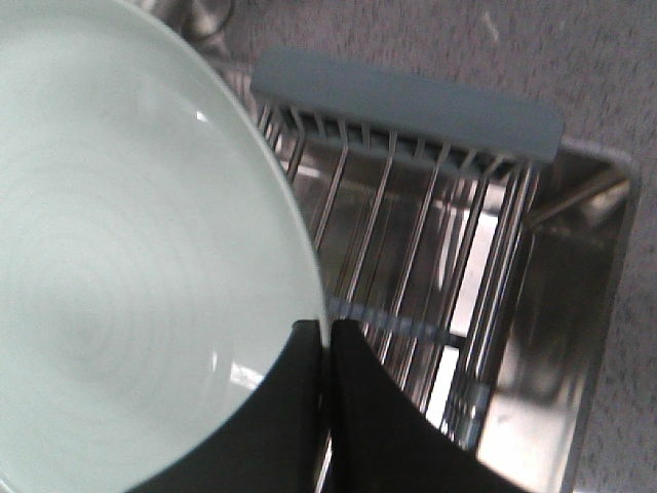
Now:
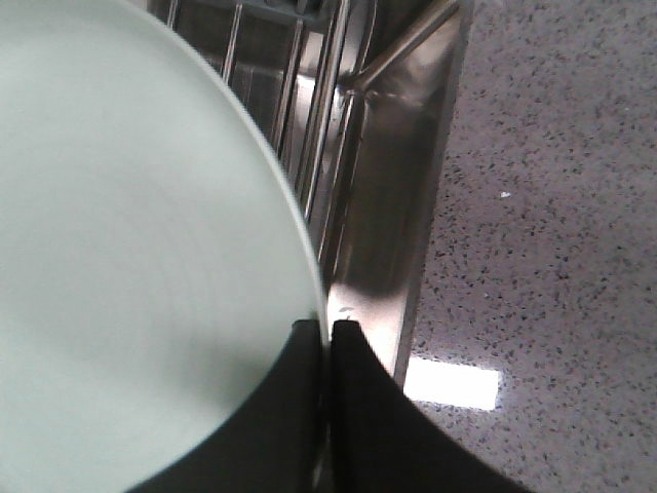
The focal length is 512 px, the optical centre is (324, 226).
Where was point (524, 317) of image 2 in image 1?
out of view
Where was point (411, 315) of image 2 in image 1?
[581, 429]
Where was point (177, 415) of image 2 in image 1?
hidden
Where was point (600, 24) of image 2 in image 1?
out of view
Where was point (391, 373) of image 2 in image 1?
[561, 481]
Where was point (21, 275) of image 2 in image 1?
hidden
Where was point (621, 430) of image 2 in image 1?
out of view
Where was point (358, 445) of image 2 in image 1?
on the gripper
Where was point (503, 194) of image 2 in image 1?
out of view
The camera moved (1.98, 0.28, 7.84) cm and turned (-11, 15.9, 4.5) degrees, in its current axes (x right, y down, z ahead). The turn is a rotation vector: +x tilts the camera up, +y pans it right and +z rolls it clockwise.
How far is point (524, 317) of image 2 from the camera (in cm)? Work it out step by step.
Match in image 1: out of view, so can't triangulate
Depth by eye ≈ 24.3 cm
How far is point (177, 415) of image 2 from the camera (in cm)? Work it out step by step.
Match in image 1: hidden, so can't triangulate
Depth by eye ≈ 14.6 cm
